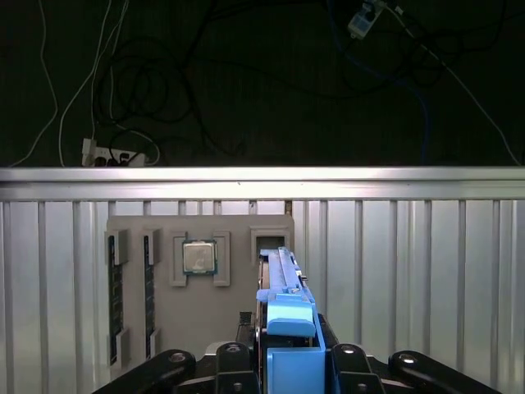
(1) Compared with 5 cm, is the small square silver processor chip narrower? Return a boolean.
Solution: true
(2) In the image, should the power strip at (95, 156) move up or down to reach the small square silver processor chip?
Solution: down
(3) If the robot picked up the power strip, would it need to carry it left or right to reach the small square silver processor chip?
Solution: right
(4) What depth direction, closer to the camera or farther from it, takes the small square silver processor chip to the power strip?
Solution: farther
